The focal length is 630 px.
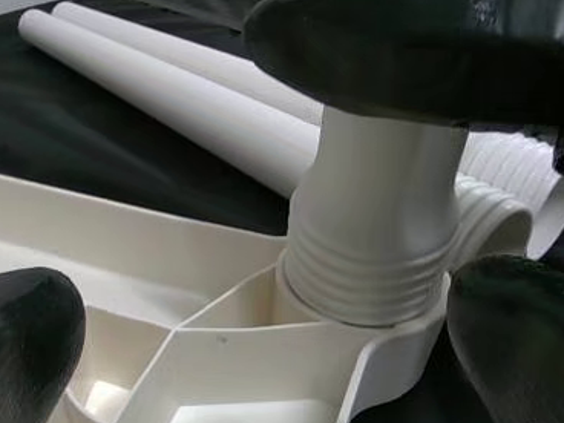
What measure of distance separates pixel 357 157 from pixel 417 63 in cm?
5.8

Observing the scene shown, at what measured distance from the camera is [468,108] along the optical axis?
11.1cm

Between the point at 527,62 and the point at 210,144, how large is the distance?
0.241m

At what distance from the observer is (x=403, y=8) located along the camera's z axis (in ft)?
0.342

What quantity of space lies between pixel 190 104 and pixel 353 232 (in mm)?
194

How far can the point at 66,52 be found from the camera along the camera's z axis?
1.381ft

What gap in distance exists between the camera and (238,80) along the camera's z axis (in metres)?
0.362

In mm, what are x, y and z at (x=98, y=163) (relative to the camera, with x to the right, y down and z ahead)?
(-102, -27, 339)

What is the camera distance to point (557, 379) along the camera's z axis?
0.248ft

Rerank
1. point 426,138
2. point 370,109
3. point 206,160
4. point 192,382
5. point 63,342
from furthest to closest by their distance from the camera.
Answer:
point 206,160 > point 192,382 > point 426,138 > point 370,109 > point 63,342

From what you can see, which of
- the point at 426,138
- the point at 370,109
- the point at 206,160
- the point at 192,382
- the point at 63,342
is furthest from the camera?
the point at 206,160

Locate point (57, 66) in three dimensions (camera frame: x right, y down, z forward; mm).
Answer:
(-167, -107, 453)

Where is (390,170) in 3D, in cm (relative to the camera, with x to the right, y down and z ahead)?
(2.7, -1.0, 16.1)

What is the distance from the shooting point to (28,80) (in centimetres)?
42.9

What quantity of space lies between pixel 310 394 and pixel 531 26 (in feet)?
0.436

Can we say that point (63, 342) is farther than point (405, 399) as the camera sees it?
No

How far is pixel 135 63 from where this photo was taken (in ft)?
1.235

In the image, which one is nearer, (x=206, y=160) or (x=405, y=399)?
(x=405, y=399)

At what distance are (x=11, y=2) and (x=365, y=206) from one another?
507mm

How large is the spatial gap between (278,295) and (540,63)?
11.8cm

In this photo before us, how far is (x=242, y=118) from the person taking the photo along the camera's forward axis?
0.320 metres

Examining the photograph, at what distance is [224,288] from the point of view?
0.785ft
